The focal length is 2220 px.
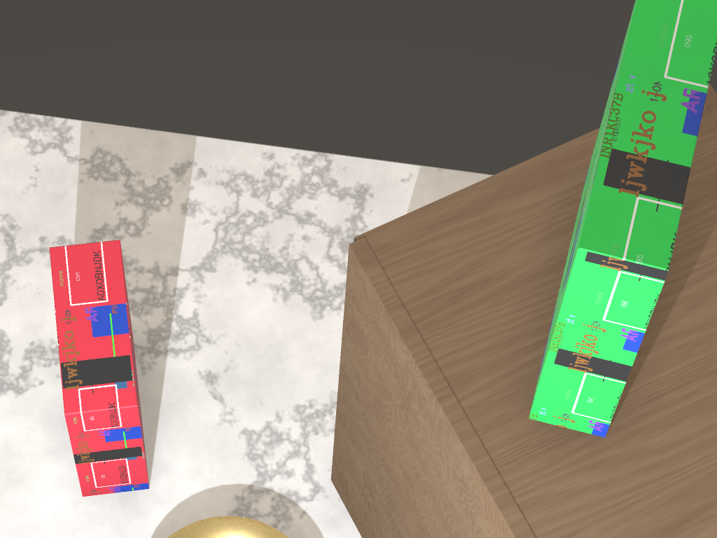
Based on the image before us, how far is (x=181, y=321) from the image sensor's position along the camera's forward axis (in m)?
2.15

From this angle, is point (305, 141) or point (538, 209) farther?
point (305, 141)

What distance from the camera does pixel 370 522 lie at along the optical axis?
199.0cm

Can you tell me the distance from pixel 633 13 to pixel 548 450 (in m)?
0.33

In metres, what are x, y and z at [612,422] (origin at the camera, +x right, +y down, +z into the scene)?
(0.180, 0.109, 1.575)

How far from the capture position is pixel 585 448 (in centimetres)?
156.6

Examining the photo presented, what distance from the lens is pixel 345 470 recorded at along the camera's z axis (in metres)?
2.00

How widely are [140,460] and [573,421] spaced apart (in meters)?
0.57

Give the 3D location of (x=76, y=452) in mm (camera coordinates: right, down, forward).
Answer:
(-249, 161, 1959)

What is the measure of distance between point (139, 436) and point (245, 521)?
0.15m

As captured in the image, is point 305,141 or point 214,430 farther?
point 305,141

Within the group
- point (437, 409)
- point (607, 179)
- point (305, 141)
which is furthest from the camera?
point (305, 141)

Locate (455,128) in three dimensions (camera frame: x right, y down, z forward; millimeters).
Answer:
(134, -194, 3075)

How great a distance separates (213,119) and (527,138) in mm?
434

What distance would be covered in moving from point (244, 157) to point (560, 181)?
0.63m

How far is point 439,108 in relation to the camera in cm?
308.8

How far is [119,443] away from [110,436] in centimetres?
2.0

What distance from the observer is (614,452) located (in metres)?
1.56

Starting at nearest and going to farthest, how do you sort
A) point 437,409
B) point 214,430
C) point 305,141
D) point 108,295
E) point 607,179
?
point 607,179 < point 437,409 < point 108,295 < point 214,430 < point 305,141

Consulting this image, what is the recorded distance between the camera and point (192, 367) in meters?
2.12

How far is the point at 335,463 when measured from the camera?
6.645 ft

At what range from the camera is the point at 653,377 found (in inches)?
62.65
